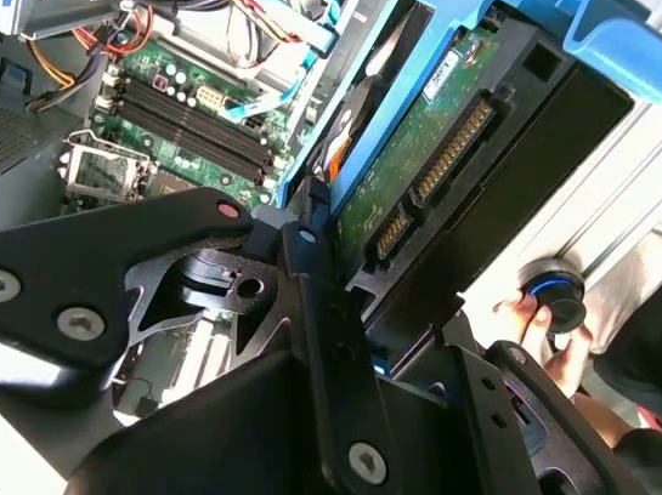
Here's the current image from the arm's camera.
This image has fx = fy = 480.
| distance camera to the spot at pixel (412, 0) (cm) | 17 |
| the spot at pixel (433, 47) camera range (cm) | 13 |
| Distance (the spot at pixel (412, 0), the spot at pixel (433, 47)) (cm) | 6 |
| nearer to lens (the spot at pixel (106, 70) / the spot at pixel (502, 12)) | spot at pixel (502, 12) |
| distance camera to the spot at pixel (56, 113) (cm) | 41 |
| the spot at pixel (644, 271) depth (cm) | 75 |
